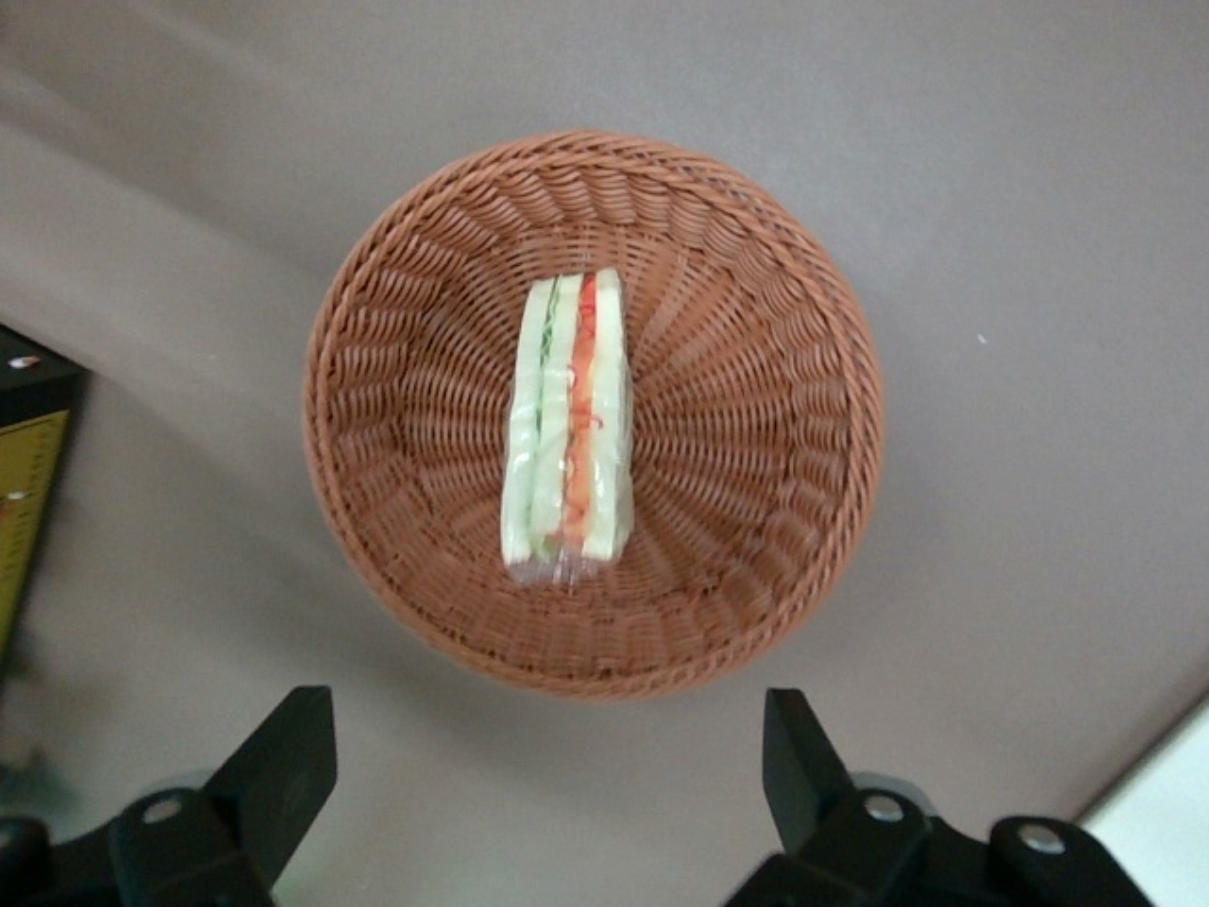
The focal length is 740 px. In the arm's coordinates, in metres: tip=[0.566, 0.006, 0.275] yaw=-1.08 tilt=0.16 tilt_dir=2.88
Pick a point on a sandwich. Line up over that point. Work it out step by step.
Sandwich: at (567, 427)
Spot straight below the gripper: (619, 480)
Offset right in the image ~ -0.023 m
Offset up in the image ~ 0.020 m
Image right, in the arm's axes = (cos(yaw), sin(yaw)) = (cos(-1.08), sin(-1.08)) = (0.471, -0.882)
Image up, in the arm's axes = (-sin(yaw), cos(yaw)) = (0.882, 0.471)
Move = offset right * image right + offset up * image up = -0.023 * (0.471, -0.882) + 0.020 * (0.882, 0.471) = (0.007, 0.030) m
Target = tip + move = (0.566, 0.006) + (0.007, 0.030) = (0.573, 0.036) m
Distance to move = sqrt(0.007**2 + 0.030**2) = 0.031 m
Lined up before the move (within 0.02 m)? 0.031 >= 0.02, so no
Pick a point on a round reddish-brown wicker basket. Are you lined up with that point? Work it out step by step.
Round reddish-brown wicker basket: at (758, 380)
Spot straight below the gripper: (619, 480)
Offset right in the image ~ 0.066 m
Offset up in the image ~ 0.028 m
Image right, in the arm's axes = (cos(yaw), sin(yaw)) = (cos(-1.08), sin(-1.08)) = (0.471, -0.882)
Image up, in the arm's axes = (-sin(yaw), cos(yaw)) = (0.882, 0.471)
Move = offset right * image right + offset up * image up = 0.066 * (0.471, -0.882) + 0.028 * (0.882, 0.471) = (0.056, -0.045) m
Target = tip + move = (0.566, 0.006) + (0.056, -0.045) = (0.622, -0.039) m
Distance to move = sqrt(0.056**2 + (-0.045)**2) = 0.072 m
Lined up (within 0.02 m)? 0.072 >= 0.02, so no
